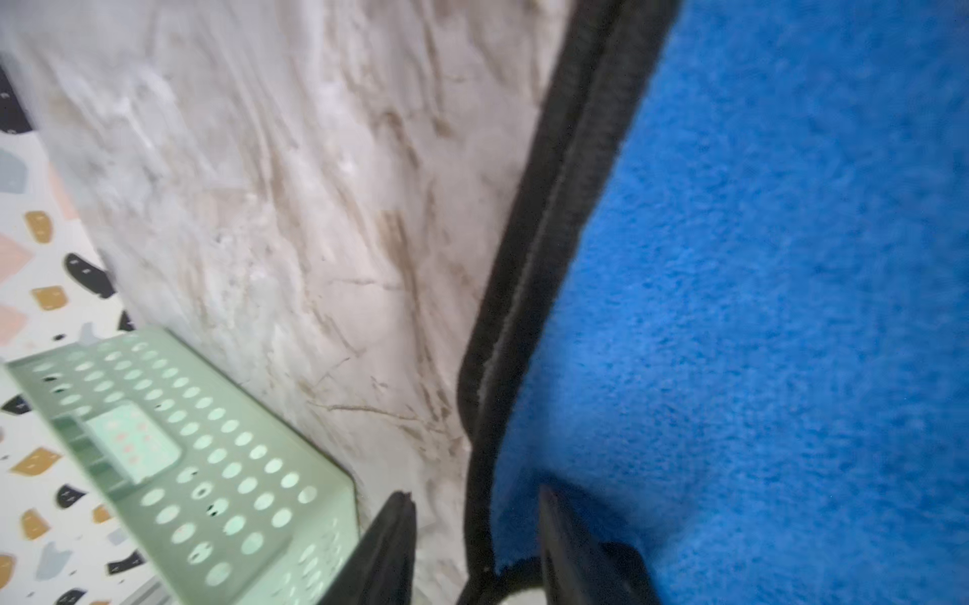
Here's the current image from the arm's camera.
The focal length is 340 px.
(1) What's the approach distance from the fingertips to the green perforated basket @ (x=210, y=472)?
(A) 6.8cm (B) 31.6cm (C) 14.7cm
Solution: A
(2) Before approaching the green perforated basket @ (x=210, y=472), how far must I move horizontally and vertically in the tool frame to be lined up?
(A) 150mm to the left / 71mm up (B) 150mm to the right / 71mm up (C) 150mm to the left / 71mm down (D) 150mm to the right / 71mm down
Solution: C
